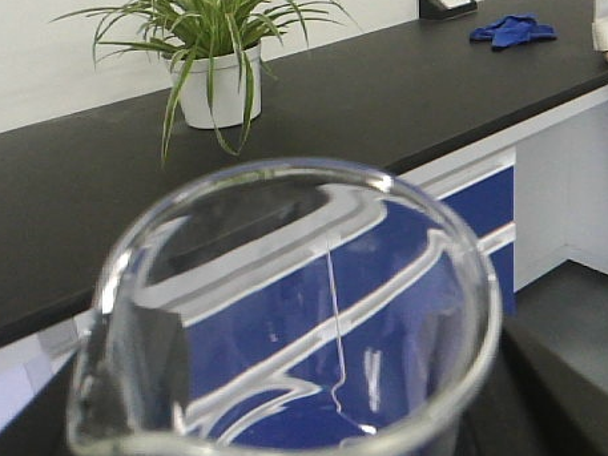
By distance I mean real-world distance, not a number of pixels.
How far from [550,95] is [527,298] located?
0.995 m

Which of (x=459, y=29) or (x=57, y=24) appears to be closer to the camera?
(x=57, y=24)

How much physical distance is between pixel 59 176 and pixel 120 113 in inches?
12.10

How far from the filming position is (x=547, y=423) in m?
0.088

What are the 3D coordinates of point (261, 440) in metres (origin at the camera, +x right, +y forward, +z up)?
(-0.008, 0.129, -0.040)

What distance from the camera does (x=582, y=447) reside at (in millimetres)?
79

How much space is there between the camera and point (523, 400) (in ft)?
0.311

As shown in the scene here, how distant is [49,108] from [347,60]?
2.146 feet

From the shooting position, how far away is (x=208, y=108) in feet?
3.733

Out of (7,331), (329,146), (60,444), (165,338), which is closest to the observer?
(60,444)

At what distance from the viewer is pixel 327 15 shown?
5.319 feet

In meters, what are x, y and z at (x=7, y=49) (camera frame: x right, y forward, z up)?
(-0.558, 1.226, 0.336)

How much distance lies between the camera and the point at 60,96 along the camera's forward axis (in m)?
1.320

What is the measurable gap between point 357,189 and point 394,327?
0.080 feet

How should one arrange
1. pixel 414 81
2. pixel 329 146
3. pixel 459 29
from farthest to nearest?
pixel 459 29 > pixel 414 81 > pixel 329 146

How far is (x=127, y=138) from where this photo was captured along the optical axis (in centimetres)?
122.8

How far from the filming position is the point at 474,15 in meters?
1.755

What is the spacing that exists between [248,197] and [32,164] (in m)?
1.179

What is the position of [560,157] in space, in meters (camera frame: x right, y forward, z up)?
(0.743, 1.902, 0.205)

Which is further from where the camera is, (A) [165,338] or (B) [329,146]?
(B) [329,146]

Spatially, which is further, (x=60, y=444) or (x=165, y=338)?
(x=165, y=338)

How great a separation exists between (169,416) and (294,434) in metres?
0.032

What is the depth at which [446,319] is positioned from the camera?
103 millimetres
